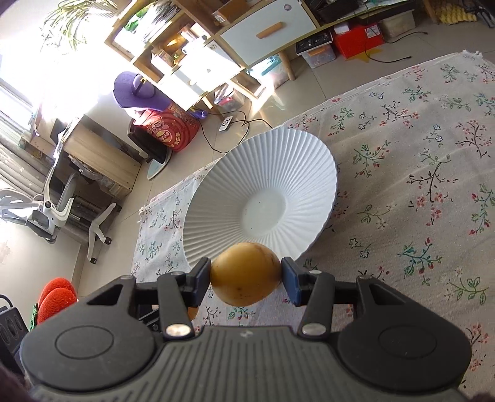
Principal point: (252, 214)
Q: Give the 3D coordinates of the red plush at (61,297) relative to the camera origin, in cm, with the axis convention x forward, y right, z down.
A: (38.8, -44.2, 21.2)
